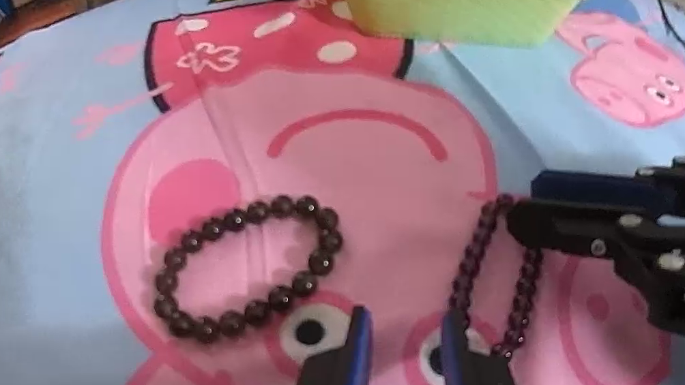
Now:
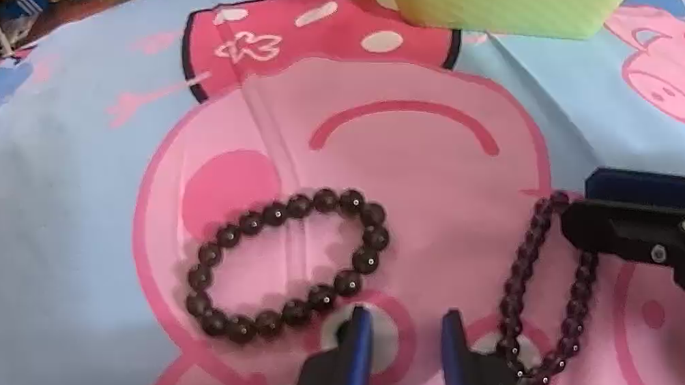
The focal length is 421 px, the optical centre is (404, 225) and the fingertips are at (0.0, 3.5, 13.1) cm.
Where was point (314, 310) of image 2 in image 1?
[274, 310]
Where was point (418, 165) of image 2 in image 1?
[370, 171]
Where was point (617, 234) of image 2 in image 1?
[558, 231]
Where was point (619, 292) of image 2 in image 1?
[564, 287]
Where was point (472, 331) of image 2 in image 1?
[422, 326]
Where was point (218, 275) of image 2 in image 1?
[183, 279]
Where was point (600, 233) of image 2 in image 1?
[542, 230]
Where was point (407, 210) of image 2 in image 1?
[360, 214]
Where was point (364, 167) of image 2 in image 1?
[319, 175]
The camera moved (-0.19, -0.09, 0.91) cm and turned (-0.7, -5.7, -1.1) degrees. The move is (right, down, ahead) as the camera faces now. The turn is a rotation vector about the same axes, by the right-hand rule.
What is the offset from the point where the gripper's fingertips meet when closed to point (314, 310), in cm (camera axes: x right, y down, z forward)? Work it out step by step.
Same point in image 1: (274, 310)
Lens distortion: small
Without the rotation = (274, 310) rotated by (0.7, 5.7, 1.1) degrees = (317, 301)
Parallax in y = 301 - 310 = -9 px, too small to triangulate
Depth by eye ~ 12.9 cm
Right of the camera = (x - centre x) * depth / focal length = (314 - 404) * 12.9 / 421 = -2.8 cm
Down from the camera = (y - centre y) * depth / focal length = (310 - 225) * 12.9 / 421 = 2.6 cm
Offset = (right, down, depth) - fingertips = (-2.8, 2.6, 12.9) - (0.0, 3.5, 13.1) = (-2.8, -0.9, -0.2) cm
Would closing now pinch that exact spot? maybe
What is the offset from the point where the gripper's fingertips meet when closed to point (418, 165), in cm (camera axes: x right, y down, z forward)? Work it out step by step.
Same point in image 1: (370, 171)
Lens distortion: small
Without the rotation = (370, 171) rotated by (0.7, 5.7, 1.1) degrees = (413, 166)
Parallax in x = 413 - 418 = -5 px, too small to triangulate
Depth by eye ~ 16.6 cm
Right of the camera = (x - centre x) * depth / focal length = (418 - 404) * 16.6 / 421 = 0.6 cm
Down from the camera = (y - centre y) * depth / focal length = (165 - 225) * 16.6 / 421 = -2.4 cm
Offset = (right, down, depth) - fingertips = (0.6, -2.4, 16.6) - (0.0, 3.5, 13.1) = (0.6, -5.9, 3.5) cm
Would closing now pinch that exact spot? no
